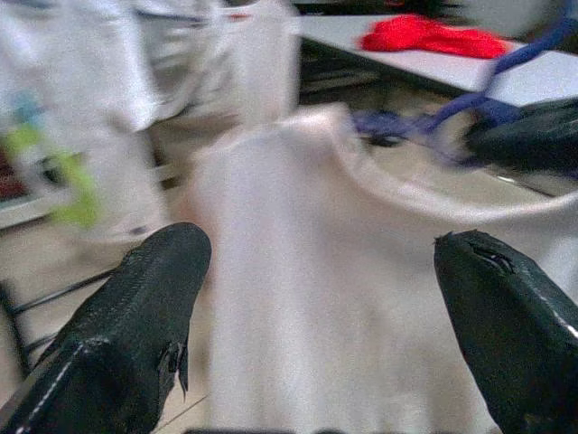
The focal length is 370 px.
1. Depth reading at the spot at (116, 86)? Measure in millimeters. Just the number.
642
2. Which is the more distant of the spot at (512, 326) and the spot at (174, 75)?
spot at (174, 75)
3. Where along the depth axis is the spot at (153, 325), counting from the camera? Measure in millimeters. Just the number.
67
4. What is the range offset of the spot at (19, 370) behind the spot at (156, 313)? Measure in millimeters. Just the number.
766
